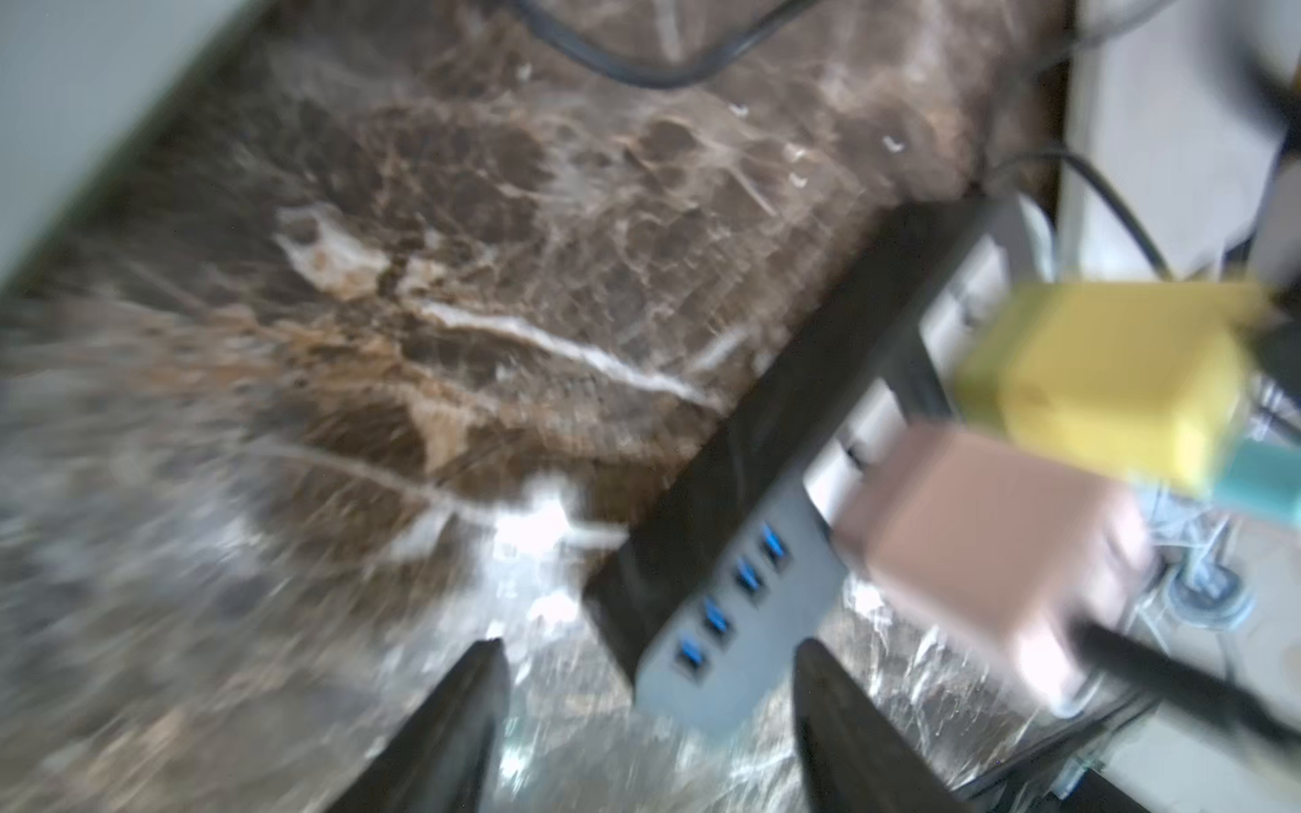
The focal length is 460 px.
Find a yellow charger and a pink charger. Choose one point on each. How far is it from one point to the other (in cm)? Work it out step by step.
Yellow charger: pixel (1104, 370), depth ≈ 9.7 cm
Pink charger: pixel (996, 540), depth ≈ 9.2 cm
Gap across the image ≈ 4.3 cm
Depth gap = 9.7 − 9.2 = 0.5 cm
Total distance = √(gap across the image² + depth gap²) = √(4.3² + 0.5²) = 4.3 cm
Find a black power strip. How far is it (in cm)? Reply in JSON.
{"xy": [715, 588], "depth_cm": 10.7}
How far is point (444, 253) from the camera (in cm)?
9.0
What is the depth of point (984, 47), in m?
0.145
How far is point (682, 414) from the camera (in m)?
0.125
